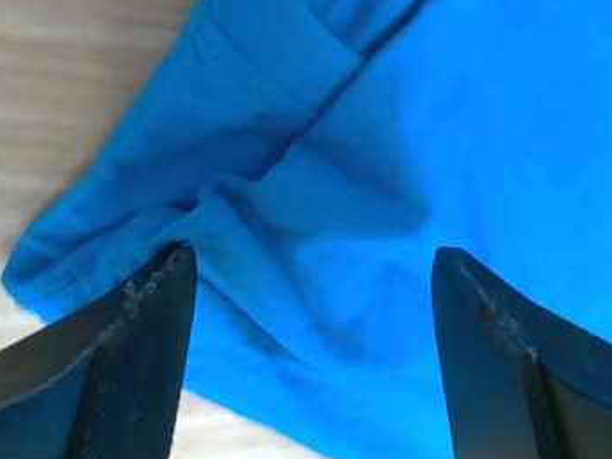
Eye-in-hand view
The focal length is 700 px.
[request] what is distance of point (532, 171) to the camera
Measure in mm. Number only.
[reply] 162
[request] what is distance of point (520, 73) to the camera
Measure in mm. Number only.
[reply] 147
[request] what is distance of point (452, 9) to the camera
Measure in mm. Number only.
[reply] 137
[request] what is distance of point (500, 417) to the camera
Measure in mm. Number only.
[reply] 96
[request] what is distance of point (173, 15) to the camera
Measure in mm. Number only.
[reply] 135
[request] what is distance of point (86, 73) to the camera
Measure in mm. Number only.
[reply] 136
